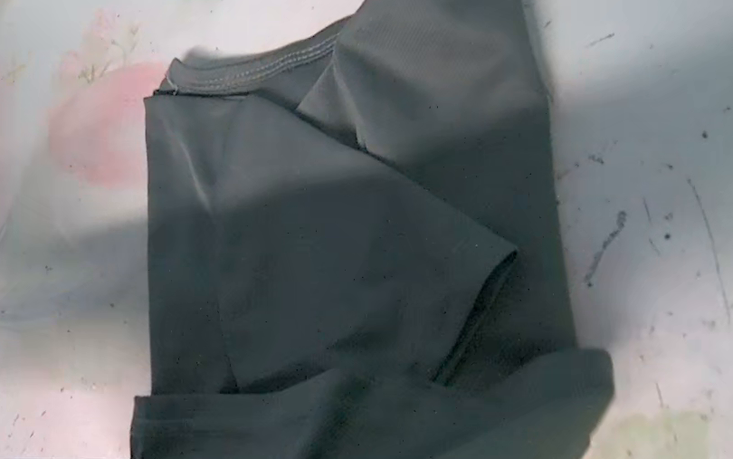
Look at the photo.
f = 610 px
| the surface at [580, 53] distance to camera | 0.266 m. |
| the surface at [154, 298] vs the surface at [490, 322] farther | The surface at [154, 298]. |
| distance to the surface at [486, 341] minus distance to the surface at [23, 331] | -0.149 m. |
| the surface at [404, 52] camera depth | 0.280 m. |
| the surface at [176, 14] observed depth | 0.384 m. |
